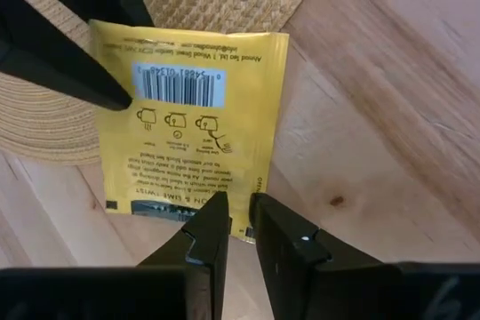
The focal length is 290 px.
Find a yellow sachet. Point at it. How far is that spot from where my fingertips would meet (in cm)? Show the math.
Where the fingertips would meet: at (245, 209), depth ~ 10.9 cm
Yellow sachet: at (186, 143), depth ~ 10.1 cm
Forward = object depth - fingertip depth = 10.1 - 10.9 = -0.8 cm
Right of the fingertips ~ -2.1 cm
Down from the fingertips ~ -2.4 cm
Straight-line distance = sqrt(forward**2 + right**2 + down**2) = sqrt((-0.8)**2 + (-2.1)**2 + (-2.4)**2) = 3.3 cm
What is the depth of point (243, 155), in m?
0.098
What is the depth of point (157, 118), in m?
0.100
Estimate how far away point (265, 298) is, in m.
0.114
